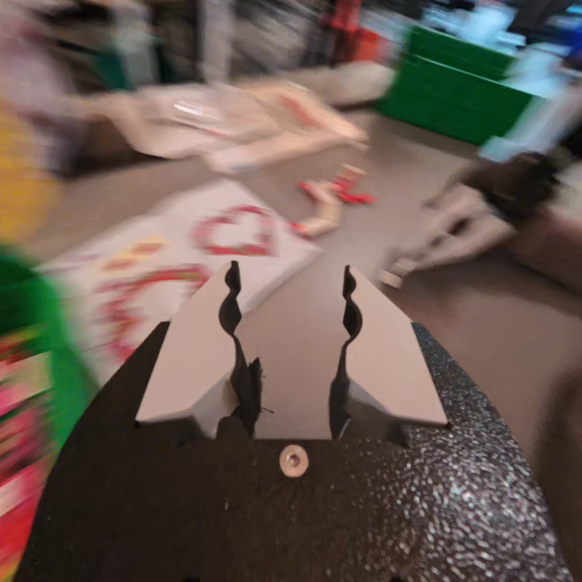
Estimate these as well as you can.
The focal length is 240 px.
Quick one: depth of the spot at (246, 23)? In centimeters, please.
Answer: Roughly 279.5 centimeters
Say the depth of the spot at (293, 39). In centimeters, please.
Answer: Roughly 278.3 centimeters
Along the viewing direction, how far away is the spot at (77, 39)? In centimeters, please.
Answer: Roughly 173.7 centimeters
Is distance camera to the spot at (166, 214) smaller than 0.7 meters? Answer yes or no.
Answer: Yes
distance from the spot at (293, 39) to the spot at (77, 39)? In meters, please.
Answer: Roughly 2.161 meters
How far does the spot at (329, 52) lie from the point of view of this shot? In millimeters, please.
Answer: Roughly 2051 millimeters
